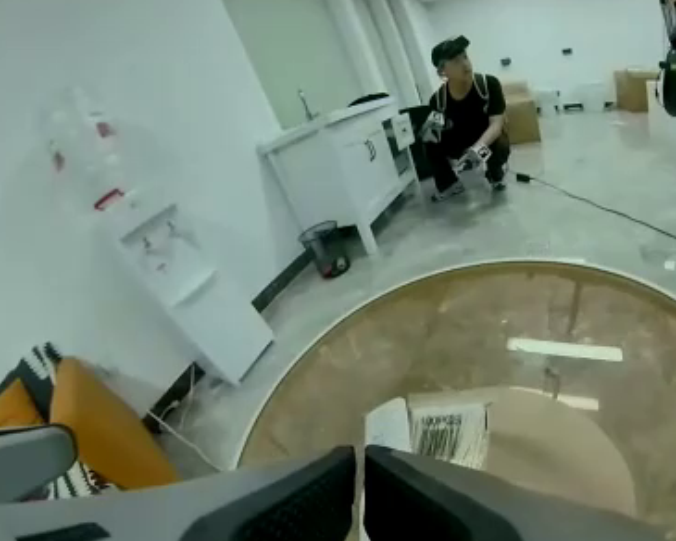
1. What depth does the camera see pixel (328,312) at (m)? Just the number.
1.34
2. For pixel (512,97) and the barcode packet, which is farther from the camera?
pixel (512,97)
3. Depth reading at pixel (162,128) (m)? Just the number.
1.19
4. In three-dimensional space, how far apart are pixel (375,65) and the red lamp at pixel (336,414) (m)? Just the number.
can't see any red lamp
